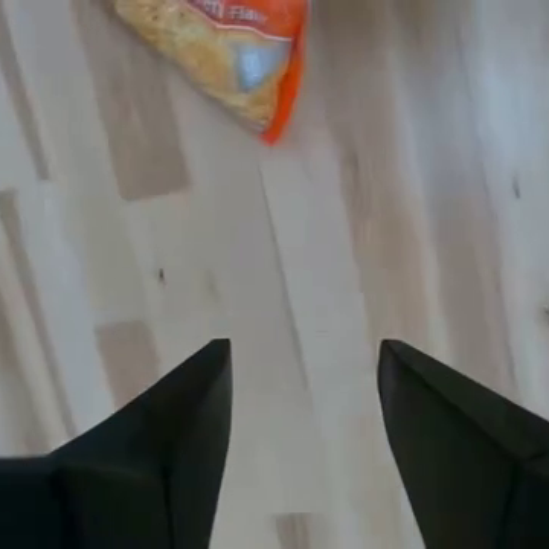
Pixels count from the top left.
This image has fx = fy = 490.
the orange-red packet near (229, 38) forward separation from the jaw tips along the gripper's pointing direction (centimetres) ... 19.4
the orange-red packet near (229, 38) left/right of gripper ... left
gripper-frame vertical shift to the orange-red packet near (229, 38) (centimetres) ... 8.4 up
